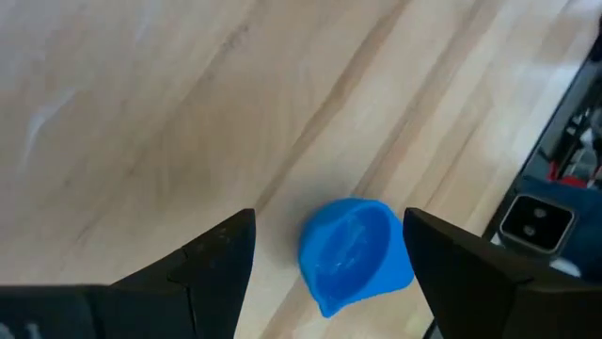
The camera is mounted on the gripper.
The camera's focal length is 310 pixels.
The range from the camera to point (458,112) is 0.193 m.
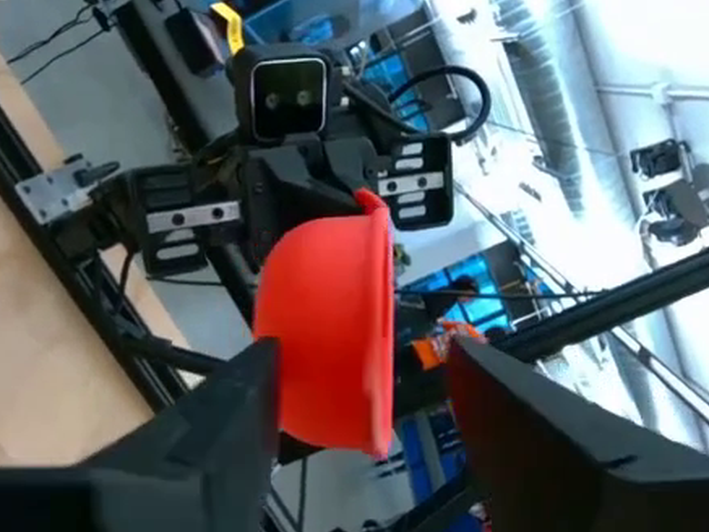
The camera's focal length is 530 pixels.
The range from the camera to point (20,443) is 0.434 m.
